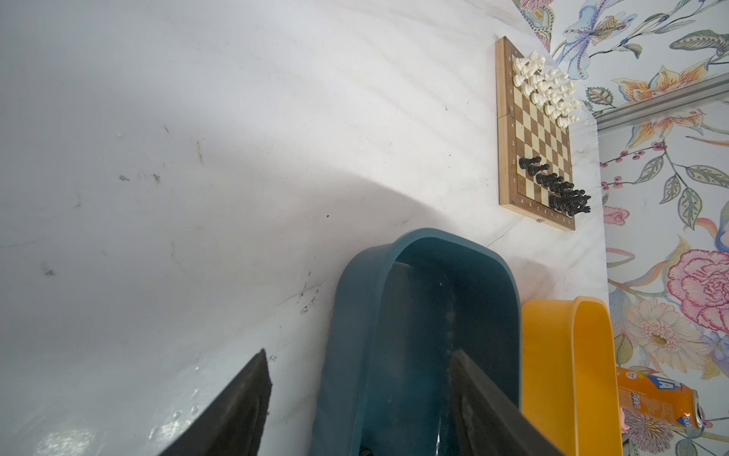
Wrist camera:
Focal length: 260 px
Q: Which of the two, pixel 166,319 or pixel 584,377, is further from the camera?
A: pixel 584,377
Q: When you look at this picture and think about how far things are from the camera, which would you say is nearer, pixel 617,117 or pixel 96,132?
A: pixel 96,132
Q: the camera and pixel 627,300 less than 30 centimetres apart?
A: no
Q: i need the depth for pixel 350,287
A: roughly 16.6 centimetres
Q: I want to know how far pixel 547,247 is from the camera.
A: roughly 42.7 centimetres
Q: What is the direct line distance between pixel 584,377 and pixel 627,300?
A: roughly 40.9 centimetres
